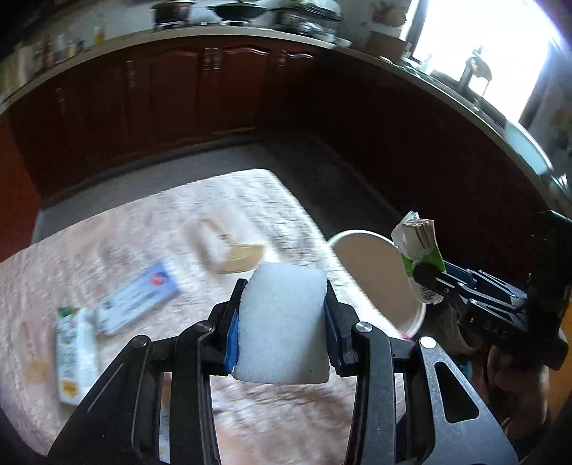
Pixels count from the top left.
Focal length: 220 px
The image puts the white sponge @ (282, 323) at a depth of 0.091 m.
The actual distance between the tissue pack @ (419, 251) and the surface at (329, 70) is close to 1.504 m.
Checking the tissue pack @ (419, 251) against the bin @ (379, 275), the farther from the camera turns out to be the bin.
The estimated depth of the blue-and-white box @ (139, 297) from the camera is 0.206 m.
